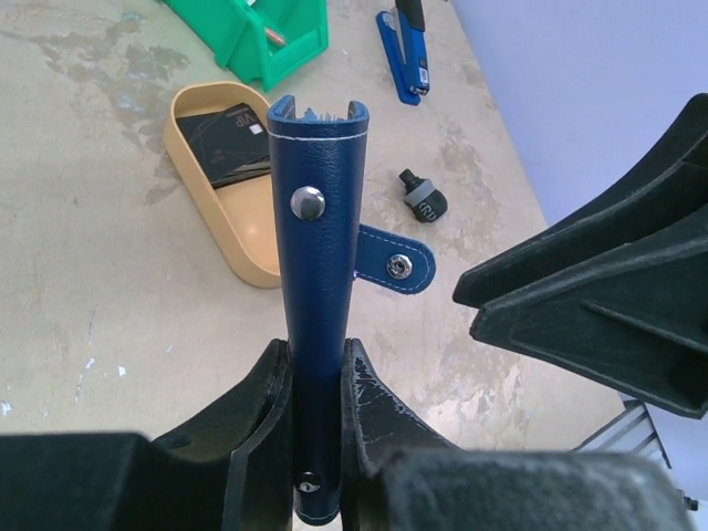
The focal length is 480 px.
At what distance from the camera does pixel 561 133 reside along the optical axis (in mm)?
719

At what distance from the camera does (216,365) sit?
38.2 cm

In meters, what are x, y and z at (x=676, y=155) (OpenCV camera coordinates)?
(0.116, -0.040, 0.172)

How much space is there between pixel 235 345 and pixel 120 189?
16.0cm

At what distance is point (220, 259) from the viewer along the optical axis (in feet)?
1.365

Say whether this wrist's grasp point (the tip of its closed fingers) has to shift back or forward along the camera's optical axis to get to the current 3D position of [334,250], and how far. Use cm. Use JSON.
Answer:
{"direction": "back", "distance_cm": 5.2}

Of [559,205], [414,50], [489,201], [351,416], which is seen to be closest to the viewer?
[351,416]

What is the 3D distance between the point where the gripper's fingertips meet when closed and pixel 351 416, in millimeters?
64

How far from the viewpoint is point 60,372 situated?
12.65 inches

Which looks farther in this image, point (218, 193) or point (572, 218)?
point (218, 193)

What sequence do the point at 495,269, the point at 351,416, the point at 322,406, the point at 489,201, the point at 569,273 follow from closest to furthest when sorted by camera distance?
the point at 351,416 → the point at 322,406 → the point at 569,273 → the point at 495,269 → the point at 489,201

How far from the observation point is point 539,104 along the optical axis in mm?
741

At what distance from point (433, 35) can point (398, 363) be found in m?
0.532

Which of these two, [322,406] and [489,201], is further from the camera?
[489,201]

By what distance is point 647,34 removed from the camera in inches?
24.22

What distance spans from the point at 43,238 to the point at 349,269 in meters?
0.333

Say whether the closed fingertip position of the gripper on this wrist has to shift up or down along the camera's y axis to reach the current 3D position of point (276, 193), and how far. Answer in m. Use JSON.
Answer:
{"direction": "up", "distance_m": 0.041}

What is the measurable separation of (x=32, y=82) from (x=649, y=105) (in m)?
0.694

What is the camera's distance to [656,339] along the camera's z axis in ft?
0.528

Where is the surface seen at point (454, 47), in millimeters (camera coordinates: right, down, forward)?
(160, -351, 766)

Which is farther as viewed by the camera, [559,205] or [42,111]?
[559,205]

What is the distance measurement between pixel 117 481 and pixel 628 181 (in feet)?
0.648

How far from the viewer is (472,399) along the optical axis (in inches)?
20.59

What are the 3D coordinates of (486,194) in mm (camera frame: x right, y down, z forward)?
(186, -100, 672)

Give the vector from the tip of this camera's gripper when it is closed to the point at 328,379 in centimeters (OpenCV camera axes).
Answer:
(0.4, 0.0, -4.0)

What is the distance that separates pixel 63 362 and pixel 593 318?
1.085 feet

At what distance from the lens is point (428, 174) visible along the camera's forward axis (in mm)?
616
